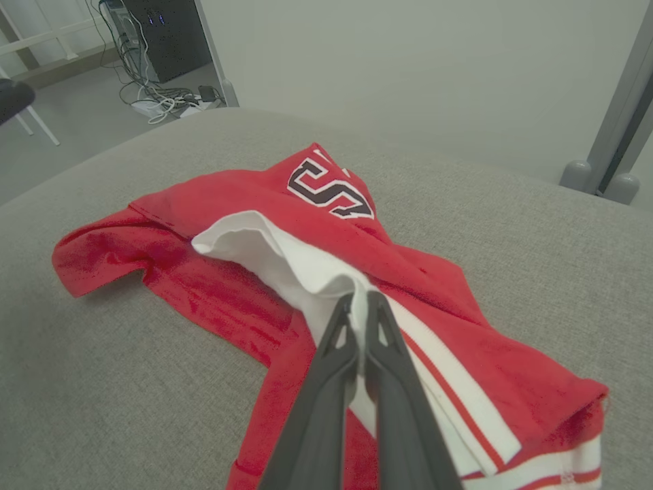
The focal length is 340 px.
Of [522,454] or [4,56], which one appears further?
[4,56]

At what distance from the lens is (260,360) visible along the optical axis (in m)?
0.191

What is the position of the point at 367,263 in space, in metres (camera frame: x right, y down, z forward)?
(0.018, 0.009, 0.152)

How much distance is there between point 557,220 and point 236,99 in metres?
1.061

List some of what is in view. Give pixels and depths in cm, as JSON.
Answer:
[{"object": "floor", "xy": [56, 109], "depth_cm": 212.4}, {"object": "dark cabinet", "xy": [167, 35], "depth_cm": 199.0}]

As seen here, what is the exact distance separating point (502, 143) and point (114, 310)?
0.646 meters

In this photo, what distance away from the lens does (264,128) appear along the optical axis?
46.3 centimetres

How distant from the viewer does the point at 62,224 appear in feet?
1.135

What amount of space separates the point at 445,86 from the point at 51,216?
2.058ft

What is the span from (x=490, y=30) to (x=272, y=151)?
41.3 cm

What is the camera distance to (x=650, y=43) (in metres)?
0.403

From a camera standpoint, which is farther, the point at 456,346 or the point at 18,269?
the point at 18,269

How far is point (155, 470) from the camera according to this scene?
0.162 meters

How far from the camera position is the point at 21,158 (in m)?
1.688

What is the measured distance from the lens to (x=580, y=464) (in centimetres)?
10.9

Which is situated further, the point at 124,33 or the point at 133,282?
the point at 124,33

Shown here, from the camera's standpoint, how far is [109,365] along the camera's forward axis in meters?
0.211

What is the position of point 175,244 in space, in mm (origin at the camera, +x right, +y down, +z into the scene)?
(-104, 0, 240)
